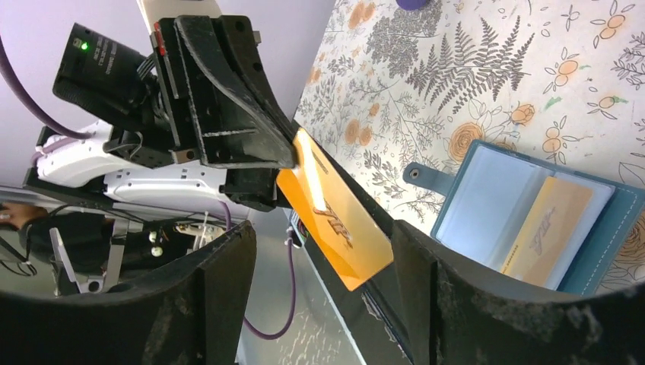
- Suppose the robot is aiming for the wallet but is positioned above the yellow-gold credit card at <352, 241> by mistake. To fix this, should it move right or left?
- right
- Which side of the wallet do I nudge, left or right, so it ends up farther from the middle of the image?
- left
